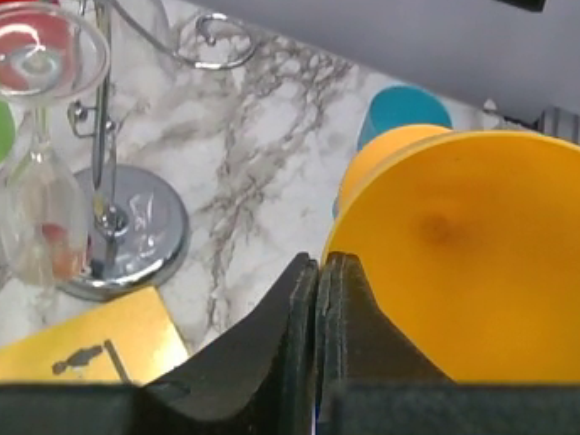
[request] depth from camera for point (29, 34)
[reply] Approx. 13.7 inches.
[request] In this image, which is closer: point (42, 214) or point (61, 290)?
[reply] Point (42, 214).
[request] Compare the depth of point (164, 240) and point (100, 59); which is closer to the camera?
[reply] Point (100, 59).
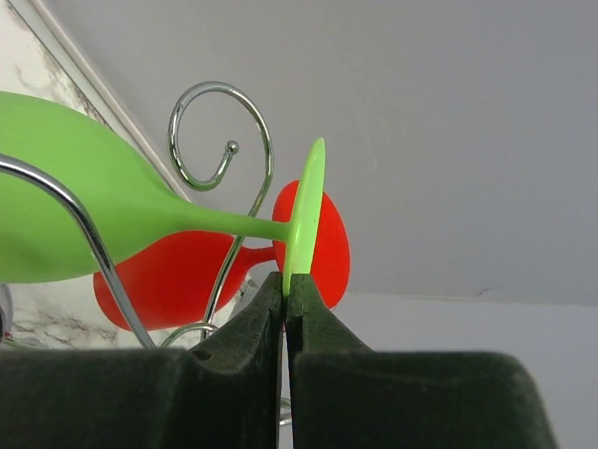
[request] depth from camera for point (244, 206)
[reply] Approx. 22.9 inches.
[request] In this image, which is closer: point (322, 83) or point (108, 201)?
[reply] Point (108, 201).
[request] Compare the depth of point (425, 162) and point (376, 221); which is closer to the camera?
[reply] Point (425, 162).
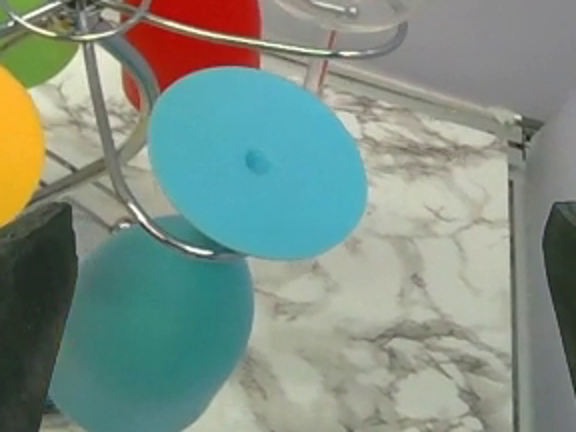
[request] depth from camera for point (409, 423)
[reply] Approx. 23.3 inches.
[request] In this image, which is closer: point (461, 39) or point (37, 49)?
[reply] Point (37, 49).
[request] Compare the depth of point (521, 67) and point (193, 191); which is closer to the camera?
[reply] Point (193, 191).
